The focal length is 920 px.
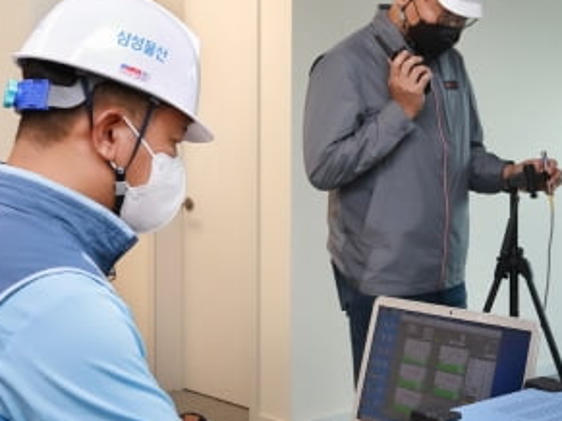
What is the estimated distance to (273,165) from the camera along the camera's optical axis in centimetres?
423

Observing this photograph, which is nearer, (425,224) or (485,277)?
(425,224)

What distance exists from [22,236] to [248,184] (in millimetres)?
3500

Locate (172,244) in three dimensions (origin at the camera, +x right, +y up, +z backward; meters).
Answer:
(-0.58, -0.18, -5.06)

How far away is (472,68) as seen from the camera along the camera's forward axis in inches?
189

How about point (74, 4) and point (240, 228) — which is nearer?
point (74, 4)

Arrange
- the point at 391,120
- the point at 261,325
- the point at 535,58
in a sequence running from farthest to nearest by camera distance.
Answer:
1. the point at 535,58
2. the point at 261,325
3. the point at 391,120

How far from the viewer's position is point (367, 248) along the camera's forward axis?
2.15 metres

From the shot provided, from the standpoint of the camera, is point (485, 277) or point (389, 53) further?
point (485, 277)

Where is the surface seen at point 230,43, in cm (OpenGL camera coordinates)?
(-25, 84, -465)

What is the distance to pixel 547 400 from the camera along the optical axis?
1.32 metres

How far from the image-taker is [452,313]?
60.4 inches

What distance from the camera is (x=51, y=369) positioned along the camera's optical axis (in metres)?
1.01

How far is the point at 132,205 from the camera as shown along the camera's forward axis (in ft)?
4.13

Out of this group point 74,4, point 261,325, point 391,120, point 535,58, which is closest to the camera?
point 74,4

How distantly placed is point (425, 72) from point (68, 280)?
49.8 inches

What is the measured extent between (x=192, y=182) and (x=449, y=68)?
110 inches

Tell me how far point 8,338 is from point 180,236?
4.06m

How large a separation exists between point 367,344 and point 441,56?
0.91 m

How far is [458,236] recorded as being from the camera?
2.25 m

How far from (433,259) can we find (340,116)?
405 mm

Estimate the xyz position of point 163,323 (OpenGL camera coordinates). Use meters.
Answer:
(-0.63, -0.61, -5.03)

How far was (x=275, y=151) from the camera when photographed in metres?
4.21
